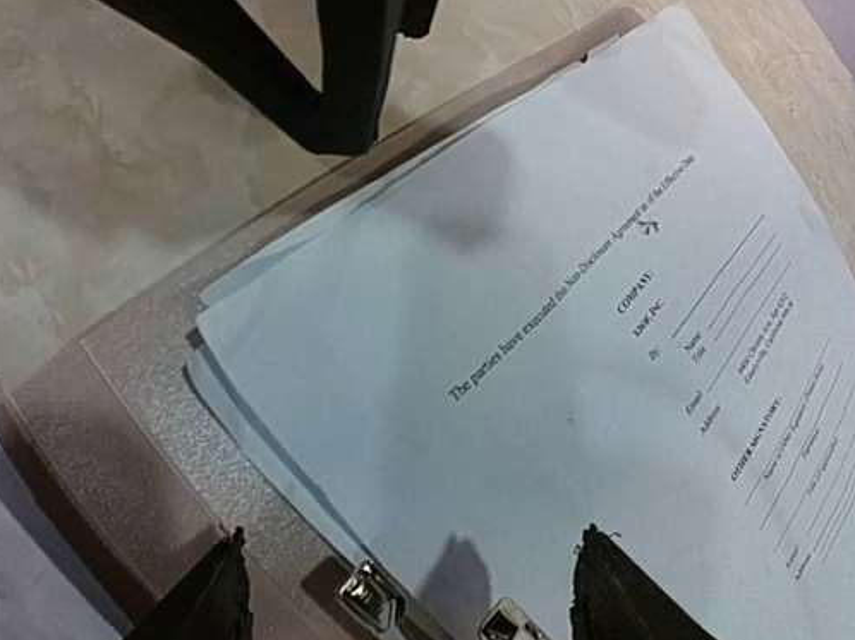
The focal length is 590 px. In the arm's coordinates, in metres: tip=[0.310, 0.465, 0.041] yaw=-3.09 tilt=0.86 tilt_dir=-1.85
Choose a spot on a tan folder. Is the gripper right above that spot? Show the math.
Tan folder: at (145, 373)
Going straight down, the gripper lands at: (371, 554)
Offset right in the image ≈ -0.049 m
Offset up in the image ≈ 0.037 m
Image right, in the arm's axes = (cos(yaw), sin(yaw)) = (cos(-3.09), sin(-3.09)) = (-0.999, -0.052)
Image up, in the arm's axes = (-sin(yaw), cos(yaw)) = (0.052, -0.999)
Move = offset right × image right + offset up × image up = -0.049 × (-0.999, -0.052) + 0.037 × (0.052, -0.999) = (0.051, -0.034) m
Target = tip + move = (0.310, 0.465) + (0.051, -0.034) = (0.361, 0.431) m
Length of the move = √(0.051² + (-0.034)²) = 0.061 m
Lined up (within 0.02 m)? 0.061 ≥ 0.02, so no
